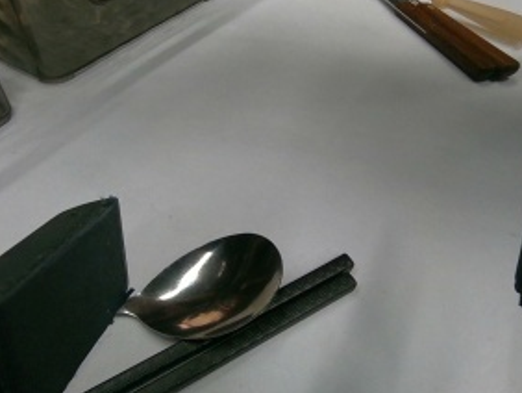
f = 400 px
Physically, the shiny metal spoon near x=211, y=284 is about 50 mm in length.
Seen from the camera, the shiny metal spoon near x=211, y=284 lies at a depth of 136 mm.
